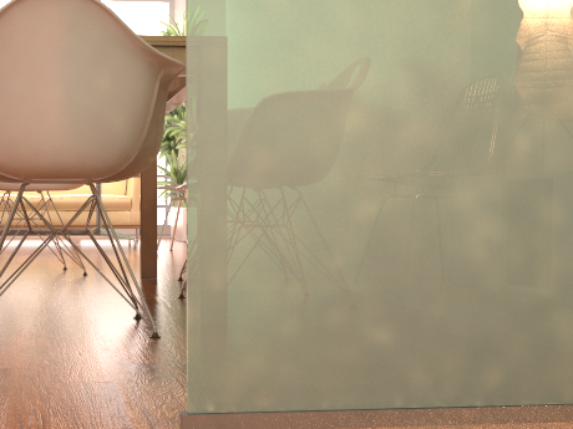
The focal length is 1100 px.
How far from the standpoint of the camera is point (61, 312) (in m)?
3.44

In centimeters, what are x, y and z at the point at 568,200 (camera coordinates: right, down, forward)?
(44, -2, 178)

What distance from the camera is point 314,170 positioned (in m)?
1.69

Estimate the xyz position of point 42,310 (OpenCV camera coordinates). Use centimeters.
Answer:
(-79, 31, 351)

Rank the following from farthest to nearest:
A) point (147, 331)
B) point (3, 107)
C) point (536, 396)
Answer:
point (147, 331) → point (3, 107) → point (536, 396)

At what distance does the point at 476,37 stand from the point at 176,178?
883cm

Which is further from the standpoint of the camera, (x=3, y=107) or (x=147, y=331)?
(x=147, y=331)

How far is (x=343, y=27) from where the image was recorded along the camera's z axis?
169cm

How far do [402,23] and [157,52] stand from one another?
1.21 m

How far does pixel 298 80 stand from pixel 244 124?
0.11 m

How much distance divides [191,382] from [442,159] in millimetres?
517

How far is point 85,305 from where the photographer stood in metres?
3.70

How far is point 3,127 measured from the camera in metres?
2.74

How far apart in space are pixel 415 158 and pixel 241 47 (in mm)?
317

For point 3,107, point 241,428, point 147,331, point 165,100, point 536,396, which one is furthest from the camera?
point 165,100

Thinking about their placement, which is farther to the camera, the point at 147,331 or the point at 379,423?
the point at 147,331

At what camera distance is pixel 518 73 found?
1.76 m

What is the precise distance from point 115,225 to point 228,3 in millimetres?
7893

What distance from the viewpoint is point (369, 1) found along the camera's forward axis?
170 cm

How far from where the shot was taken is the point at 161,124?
3.21 metres

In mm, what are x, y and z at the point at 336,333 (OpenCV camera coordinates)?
(77, 185, 1697)

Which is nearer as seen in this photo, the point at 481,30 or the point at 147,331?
the point at 481,30

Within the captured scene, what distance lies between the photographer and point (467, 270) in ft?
5.72
